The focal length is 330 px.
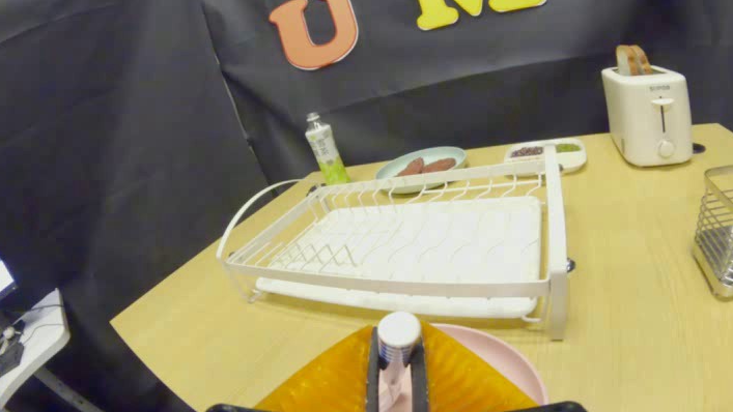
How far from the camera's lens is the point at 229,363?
0.310 meters

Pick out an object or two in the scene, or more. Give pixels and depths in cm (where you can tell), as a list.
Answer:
- orange mat (327, 379)
- wooden bench (658, 333): 15.4 cm

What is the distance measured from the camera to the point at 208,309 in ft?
1.496

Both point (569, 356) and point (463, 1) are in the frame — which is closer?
point (569, 356)

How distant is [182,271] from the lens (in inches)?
26.65

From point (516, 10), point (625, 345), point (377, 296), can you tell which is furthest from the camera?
point (516, 10)

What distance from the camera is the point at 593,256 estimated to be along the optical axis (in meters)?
0.283

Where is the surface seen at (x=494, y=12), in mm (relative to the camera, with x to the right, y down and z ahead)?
(289, -525, 618)

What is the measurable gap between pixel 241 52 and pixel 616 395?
1241mm

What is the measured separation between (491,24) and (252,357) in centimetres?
86.2

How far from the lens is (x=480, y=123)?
77.1 centimetres

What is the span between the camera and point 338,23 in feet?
2.580

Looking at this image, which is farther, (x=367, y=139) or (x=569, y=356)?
(x=367, y=139)

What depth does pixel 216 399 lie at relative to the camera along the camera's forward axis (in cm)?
25.3

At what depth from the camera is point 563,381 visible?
0.543 feet

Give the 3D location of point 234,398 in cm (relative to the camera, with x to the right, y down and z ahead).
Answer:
(-13.3, 21.4, 25.3)

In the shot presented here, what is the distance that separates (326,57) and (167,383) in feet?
3.037

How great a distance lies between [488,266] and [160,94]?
1008mm
